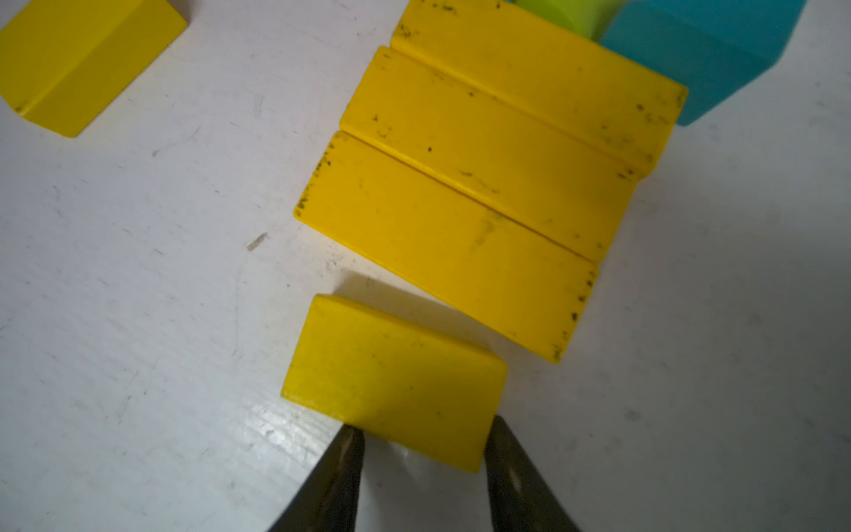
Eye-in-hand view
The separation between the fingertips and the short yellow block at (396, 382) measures 1in.
